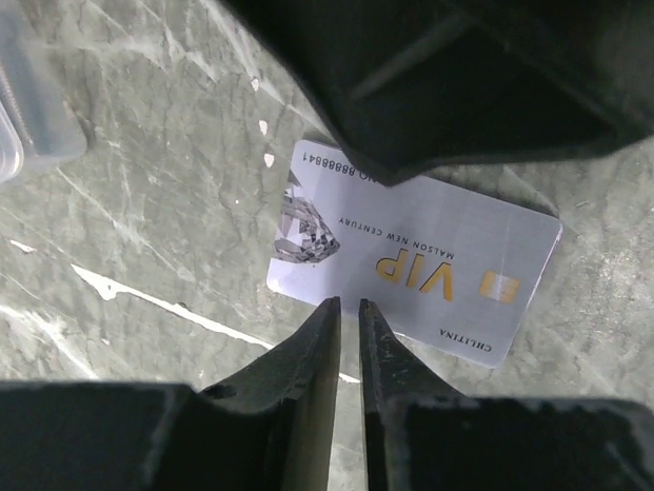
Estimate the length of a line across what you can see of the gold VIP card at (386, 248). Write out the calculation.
Real size ≈ 8.6 cm
Opposite edges: (281, 215), (532, 295)
Apparent size = √((532 - 281)² + (295 - 215)²) = 263 px
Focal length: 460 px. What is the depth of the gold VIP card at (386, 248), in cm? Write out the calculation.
Depth = focal length × real size / apparent size = 460 × 8.6 / 263 = 15.0 cm
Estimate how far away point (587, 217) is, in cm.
13.9
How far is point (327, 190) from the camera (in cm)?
14.7
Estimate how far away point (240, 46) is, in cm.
14.4
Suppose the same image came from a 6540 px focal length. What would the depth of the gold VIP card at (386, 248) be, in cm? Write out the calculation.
Depth = focal length × real size / apparent size = 6540 × 8.6 / 263 = 213.9 cm
